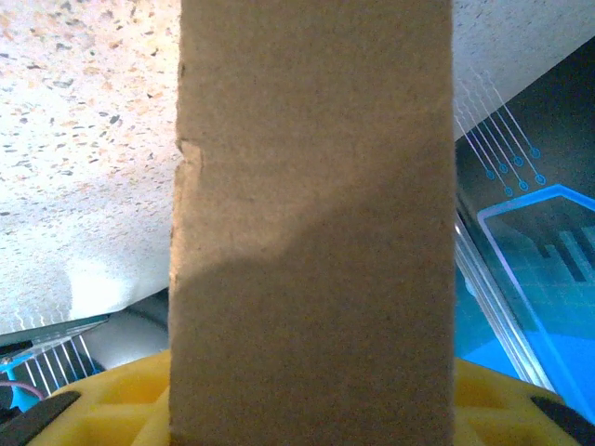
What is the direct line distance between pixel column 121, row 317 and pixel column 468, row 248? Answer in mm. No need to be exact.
about 738 mm

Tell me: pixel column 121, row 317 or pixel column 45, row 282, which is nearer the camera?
pixel column 45, row 282

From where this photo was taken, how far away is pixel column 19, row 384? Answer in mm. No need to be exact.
about 598 mm

